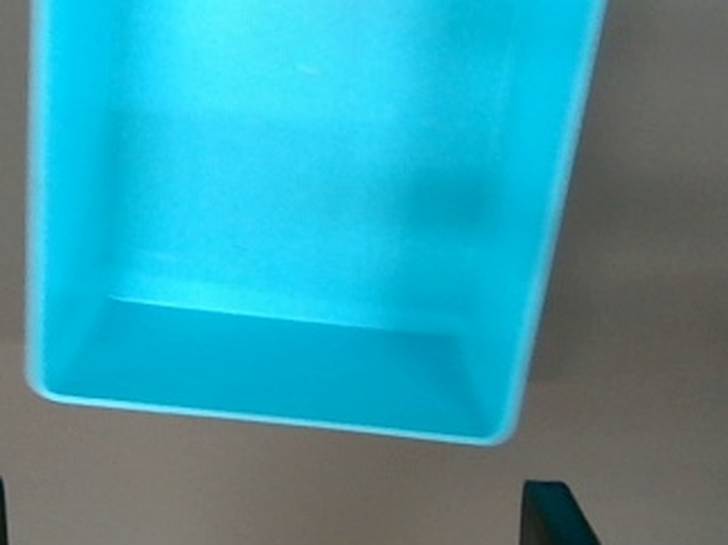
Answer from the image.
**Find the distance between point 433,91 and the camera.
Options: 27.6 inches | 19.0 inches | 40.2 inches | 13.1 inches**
19.0 inches

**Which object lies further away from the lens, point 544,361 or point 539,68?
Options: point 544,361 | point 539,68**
point 544,361

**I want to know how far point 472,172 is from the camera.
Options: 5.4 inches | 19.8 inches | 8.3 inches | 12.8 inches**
19.8 inches

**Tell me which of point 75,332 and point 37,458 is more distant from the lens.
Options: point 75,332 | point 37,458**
point 37,458

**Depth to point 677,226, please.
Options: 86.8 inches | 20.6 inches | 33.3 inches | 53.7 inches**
20.6 inches

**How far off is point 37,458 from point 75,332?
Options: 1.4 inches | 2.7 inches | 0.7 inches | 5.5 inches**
5.5 inches

